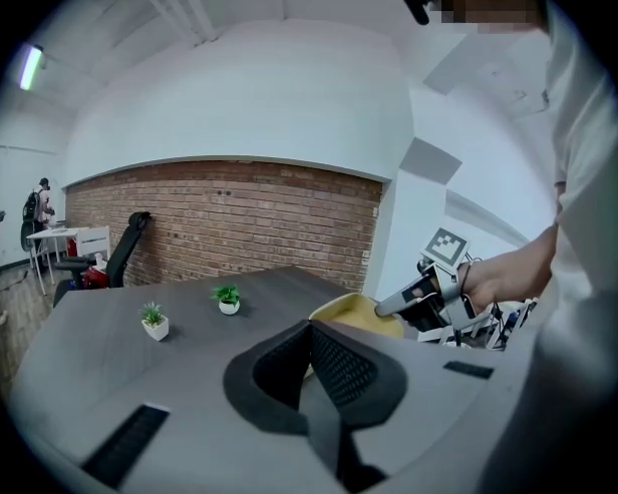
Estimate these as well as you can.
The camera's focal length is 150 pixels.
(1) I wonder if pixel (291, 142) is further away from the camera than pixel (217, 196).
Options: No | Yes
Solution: No
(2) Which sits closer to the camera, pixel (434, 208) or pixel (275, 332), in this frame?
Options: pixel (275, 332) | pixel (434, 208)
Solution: pixel (275, 332)
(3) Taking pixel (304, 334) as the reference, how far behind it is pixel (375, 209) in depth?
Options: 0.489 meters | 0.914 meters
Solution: 0.914 meters
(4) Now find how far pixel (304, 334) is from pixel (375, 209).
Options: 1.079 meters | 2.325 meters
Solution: 1.079 meters
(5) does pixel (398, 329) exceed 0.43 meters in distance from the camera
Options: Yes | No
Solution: No
